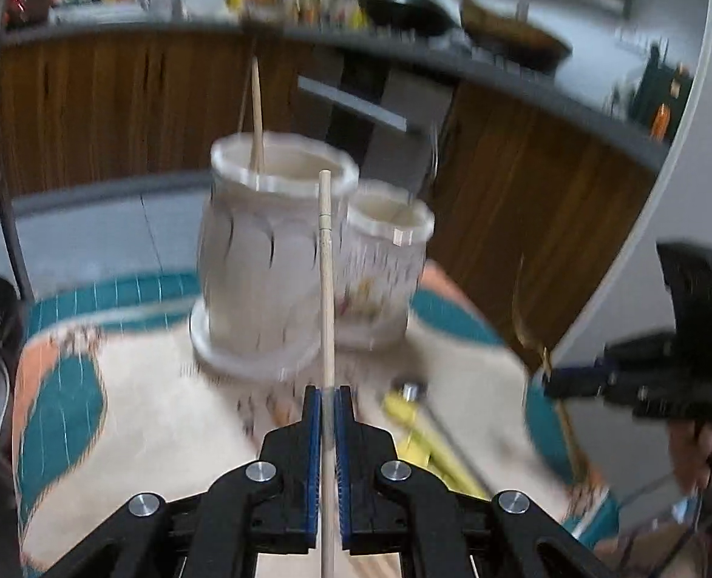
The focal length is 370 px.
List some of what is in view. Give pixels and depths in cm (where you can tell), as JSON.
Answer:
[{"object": "quilted mat", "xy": [135, 426], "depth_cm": 19.7}, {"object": "single wooden chopstick", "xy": [325, 299]}]

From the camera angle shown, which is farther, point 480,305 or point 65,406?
point 480,305

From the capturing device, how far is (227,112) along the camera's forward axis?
1418 mm

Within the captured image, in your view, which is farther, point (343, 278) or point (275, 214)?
point (343, 278)

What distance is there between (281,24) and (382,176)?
74.2 cm

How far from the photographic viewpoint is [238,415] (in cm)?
23.2

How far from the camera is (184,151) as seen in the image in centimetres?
141.5

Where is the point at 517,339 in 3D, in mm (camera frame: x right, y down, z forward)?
(298, 89, 639)

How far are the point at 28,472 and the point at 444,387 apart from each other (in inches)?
12.69

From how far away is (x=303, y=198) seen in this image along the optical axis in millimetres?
179

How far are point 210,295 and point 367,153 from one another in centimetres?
75.7

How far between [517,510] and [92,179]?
5.502ft

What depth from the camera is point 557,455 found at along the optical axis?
0.901 ft

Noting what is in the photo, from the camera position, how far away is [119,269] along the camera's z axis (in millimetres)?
1036

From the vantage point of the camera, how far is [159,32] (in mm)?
1017

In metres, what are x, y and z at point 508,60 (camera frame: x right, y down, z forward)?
(0.401, -0.585, 0.772)

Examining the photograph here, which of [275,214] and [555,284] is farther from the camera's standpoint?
[555,284]

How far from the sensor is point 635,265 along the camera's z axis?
365 millimetres
